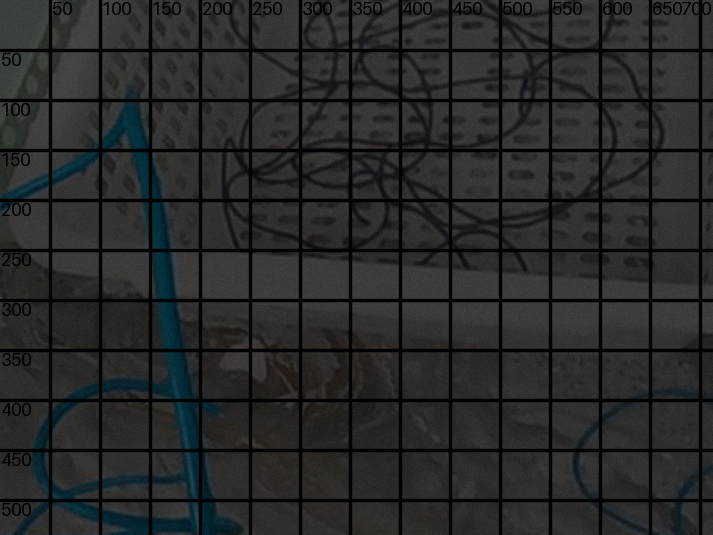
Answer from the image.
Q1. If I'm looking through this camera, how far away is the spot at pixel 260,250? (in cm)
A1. approximately 42.1 centimeters

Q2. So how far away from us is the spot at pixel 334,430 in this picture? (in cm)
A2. approximately 37.7 centimeters

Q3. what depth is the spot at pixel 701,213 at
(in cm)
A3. approximately 37.8 centimeters

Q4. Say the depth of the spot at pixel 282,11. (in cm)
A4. approximately 48.9 centimeters

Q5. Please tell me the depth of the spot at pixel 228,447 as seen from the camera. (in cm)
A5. approximately 38.1 centimeters

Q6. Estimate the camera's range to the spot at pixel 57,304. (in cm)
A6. approximately 43.3 centimeters

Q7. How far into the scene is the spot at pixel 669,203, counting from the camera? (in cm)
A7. approximately 39.5 centimeters

